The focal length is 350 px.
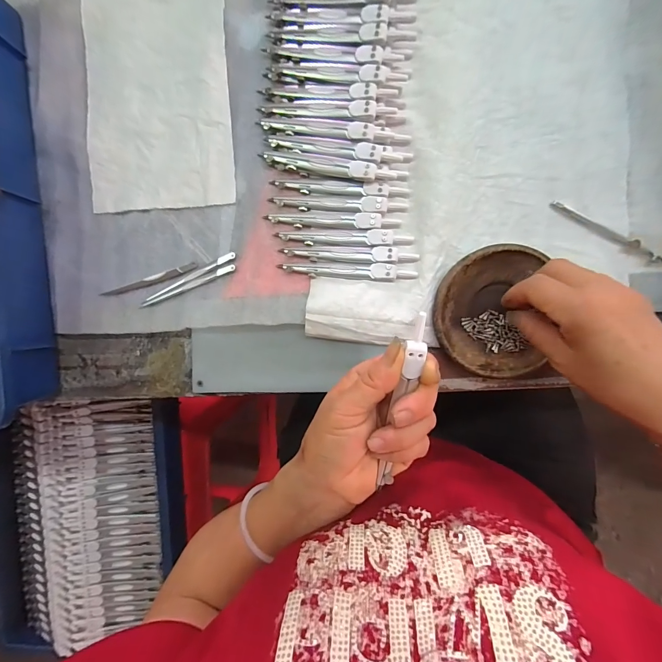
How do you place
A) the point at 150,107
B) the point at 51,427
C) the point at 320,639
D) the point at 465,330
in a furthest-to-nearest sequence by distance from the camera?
the point at 51,427, the point at 150,107, the point at 465,330, the point at 320,639

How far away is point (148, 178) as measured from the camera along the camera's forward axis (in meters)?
0.352

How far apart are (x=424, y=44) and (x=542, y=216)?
0.614ft

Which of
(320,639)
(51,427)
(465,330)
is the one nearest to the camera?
(320,639)

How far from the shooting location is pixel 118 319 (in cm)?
35.8

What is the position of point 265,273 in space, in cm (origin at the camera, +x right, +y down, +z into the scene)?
(-6.4, -5.6, 34.2)

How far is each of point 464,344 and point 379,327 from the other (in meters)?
0.079

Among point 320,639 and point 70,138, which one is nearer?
point 320,639

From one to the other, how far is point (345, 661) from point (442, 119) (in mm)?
394

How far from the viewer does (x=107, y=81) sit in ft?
1.166

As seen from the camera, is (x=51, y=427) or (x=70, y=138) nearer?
(x=70, y=138)

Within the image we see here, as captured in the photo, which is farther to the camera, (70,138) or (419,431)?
(70,138)

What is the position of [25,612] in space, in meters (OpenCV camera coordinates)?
(-0.490, 0.452, 0.562)

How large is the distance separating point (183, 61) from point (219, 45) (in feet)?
0.127

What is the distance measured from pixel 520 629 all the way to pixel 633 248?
0.997 feet

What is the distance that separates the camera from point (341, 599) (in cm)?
20.3

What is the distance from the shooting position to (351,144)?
1.037 ft

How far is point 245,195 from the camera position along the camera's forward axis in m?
0.344

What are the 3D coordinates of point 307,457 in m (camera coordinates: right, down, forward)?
(-0.016, 0.087, 0.239)

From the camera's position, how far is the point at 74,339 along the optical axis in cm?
37.9

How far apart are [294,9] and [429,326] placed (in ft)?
1.044

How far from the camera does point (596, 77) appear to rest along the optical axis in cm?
30.3

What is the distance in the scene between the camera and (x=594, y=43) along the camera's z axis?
301mm
